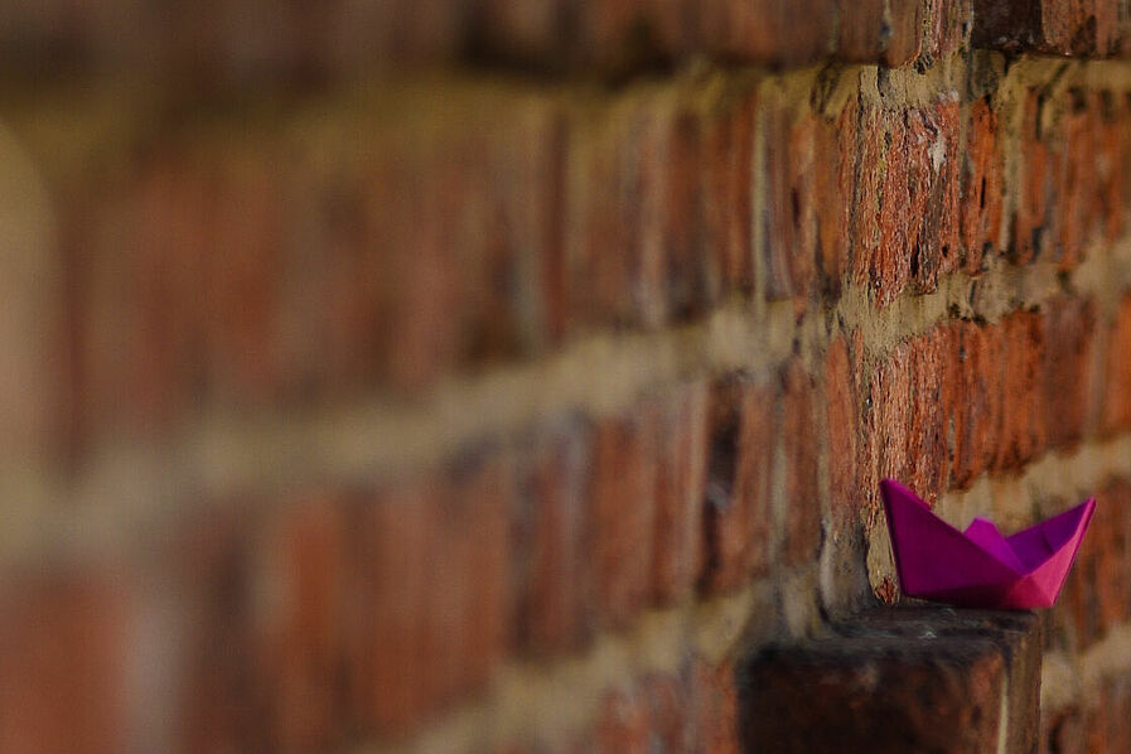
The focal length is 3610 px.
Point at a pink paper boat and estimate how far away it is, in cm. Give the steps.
Pixel: (981, 555)
Opposite edges: (893, 545), (1069, 565)
Apparent size = √((1069 − 893)² + (565 − 545)²) = 177 px
Real size ≈ 6.1 cm
Depth = focal length × real size ÷ apparent size = 3610 × 6.1 ÷ 177 = 124.4 cm
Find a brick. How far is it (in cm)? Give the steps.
Pixel: (875, 744)
Opposite edges: (744, 739), (992, 750)
Apparent size = √((992 − 744)² + (750 − 739)²) = 248 px
Real size ≈ 7.7 cm
Depth = focal length × real size ÷ apparent size = 3610 × 7.7 ÷ 248 = 112.1 cm
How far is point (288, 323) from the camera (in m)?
0.854
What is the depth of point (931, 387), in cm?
130.0
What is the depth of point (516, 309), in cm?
94.8
